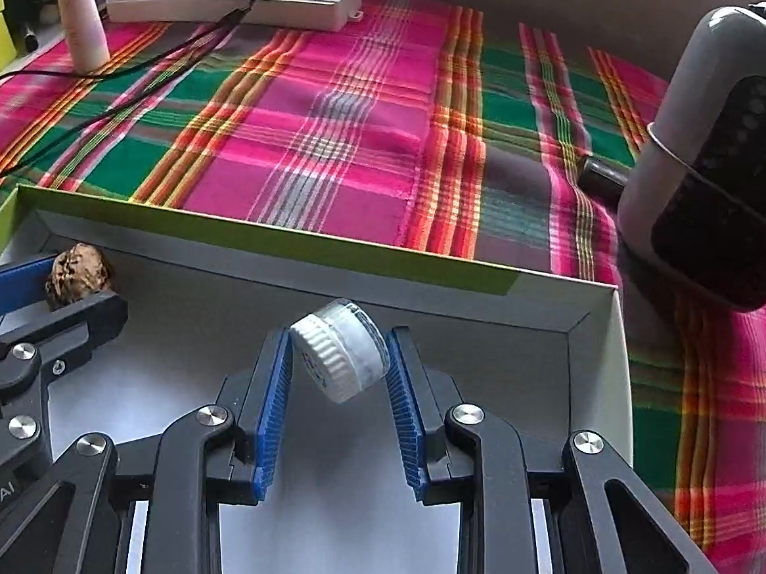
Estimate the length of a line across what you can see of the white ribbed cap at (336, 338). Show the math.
Actual size: about 2.6 cm
Edges: (319, 309), (365, 389)
Size in the image = sqrt((365 - 319)^2 + (389 - 309)^2) = 92 px
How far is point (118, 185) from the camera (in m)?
0.184
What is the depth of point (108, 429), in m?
0.114
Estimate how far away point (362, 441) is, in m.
0.116
